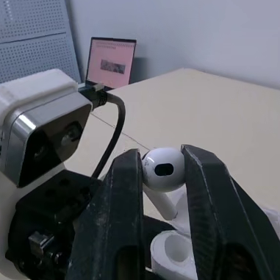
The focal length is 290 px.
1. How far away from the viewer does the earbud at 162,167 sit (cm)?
9 centimeters.
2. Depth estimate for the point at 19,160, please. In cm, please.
12 centimeters.
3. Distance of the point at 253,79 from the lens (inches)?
29 inches.
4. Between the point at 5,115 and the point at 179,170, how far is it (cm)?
8 centimeters.
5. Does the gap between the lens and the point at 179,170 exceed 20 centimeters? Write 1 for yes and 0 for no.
0
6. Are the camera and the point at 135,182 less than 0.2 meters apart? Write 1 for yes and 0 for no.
1
